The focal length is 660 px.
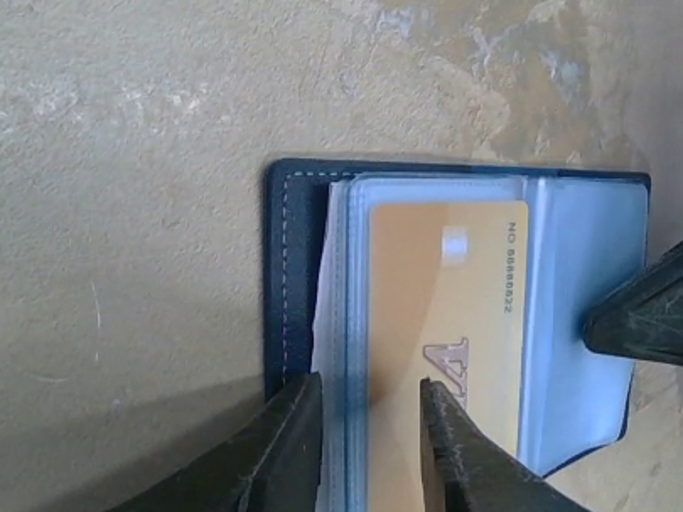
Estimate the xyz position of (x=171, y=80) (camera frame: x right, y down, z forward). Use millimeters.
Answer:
(-32, -33, 128)

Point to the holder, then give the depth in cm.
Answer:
(365,391), 15.3 cm

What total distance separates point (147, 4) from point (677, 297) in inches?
6.55

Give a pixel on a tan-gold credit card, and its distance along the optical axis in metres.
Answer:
(437,356), 0.164 metres

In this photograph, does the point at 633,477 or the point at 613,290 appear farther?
the point at 633,477

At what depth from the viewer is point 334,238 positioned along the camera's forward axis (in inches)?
5.75

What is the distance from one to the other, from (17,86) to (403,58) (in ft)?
0.284

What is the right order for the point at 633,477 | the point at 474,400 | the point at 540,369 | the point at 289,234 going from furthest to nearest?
the point at 633,477 > the point at 540,369 > the point at 474,400 > the point at 289,234

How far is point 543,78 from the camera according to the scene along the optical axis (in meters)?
0.196

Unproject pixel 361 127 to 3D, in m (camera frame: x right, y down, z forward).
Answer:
(0.005, -0.030, 0.156)

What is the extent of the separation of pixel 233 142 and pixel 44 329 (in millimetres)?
50

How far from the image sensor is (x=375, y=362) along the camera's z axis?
0.153m

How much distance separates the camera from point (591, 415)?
0.221 m

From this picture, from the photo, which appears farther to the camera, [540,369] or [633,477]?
[633,477]

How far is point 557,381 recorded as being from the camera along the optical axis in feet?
0.665

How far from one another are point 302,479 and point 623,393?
161 millimetres

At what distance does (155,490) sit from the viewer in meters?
0.086

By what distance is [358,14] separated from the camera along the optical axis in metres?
0.153

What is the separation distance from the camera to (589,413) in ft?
0.722
